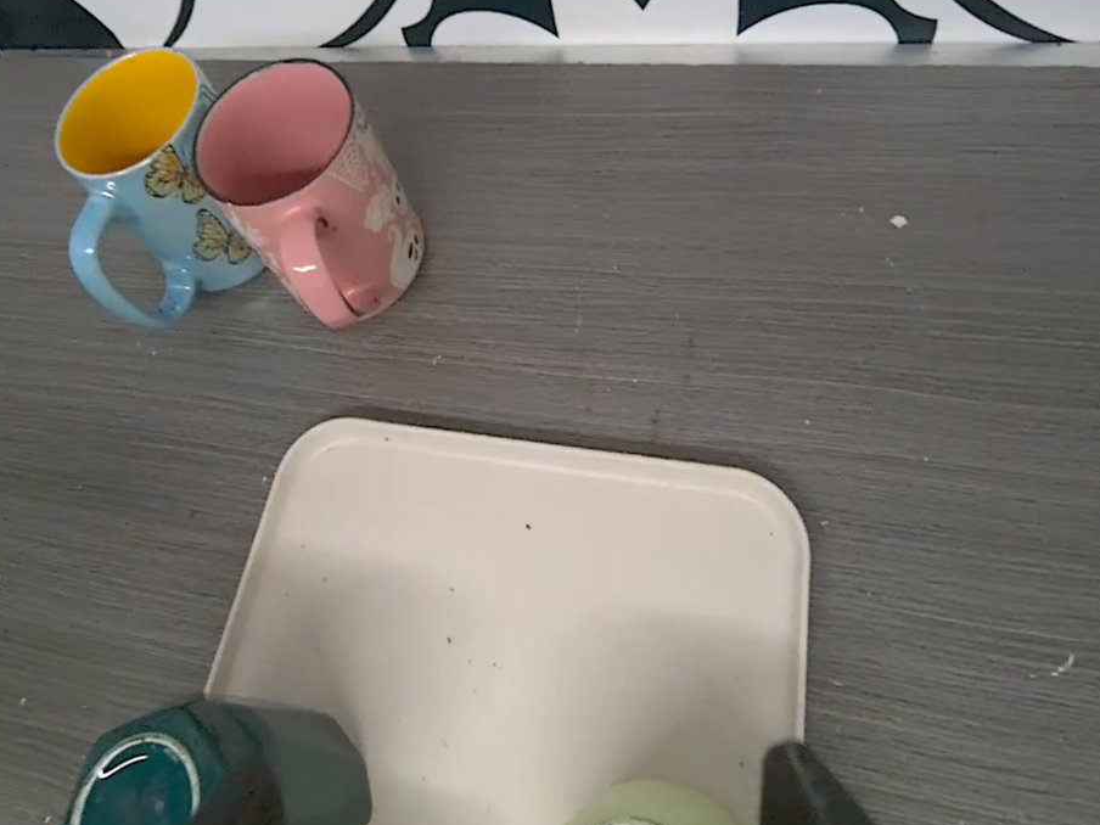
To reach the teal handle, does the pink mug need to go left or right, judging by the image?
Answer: Left
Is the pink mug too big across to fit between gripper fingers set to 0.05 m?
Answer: Yes
